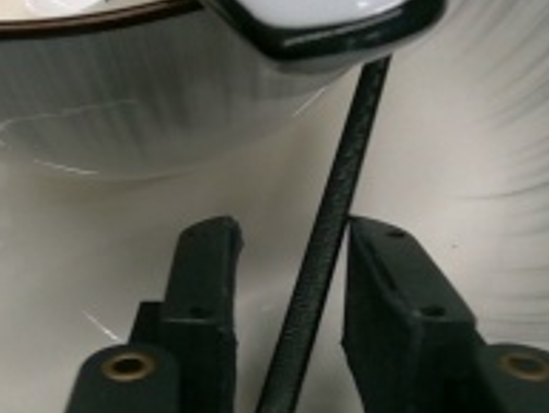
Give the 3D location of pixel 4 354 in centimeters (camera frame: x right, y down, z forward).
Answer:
(-5.5, 3.0, 12.1)

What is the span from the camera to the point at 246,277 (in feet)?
0.426

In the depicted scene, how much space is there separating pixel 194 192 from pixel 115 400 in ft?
0.283

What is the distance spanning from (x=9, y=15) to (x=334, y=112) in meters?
0.079

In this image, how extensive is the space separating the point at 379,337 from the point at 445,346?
0.011 meters

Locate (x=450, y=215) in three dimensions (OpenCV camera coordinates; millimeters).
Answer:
(37, 2, 135)

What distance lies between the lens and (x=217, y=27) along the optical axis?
0.079 m

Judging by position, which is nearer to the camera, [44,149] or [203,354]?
[203,354]

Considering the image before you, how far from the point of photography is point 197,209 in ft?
0.456

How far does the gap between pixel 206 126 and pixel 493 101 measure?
0.246 ft

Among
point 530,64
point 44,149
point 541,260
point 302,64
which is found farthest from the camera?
point 530,64

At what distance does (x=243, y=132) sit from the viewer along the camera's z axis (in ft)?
0.350

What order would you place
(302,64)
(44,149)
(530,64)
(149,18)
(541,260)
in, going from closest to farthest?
(302,64)
(149,18)
(44,149)
(541,260)
(530,64)

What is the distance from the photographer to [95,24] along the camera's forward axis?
7.3 centimetres

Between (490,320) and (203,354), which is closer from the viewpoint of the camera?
(203,354)

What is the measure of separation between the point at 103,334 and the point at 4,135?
49mm

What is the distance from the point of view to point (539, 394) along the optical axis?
6.1cm

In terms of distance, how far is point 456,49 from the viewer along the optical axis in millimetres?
151

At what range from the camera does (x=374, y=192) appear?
140 mm

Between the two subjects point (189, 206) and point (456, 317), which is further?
point (189, 206)

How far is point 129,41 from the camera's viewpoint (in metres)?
0.076

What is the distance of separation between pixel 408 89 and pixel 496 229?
0.140 feet

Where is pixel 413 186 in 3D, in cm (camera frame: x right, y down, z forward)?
(3.1, -0.4, 14.0)
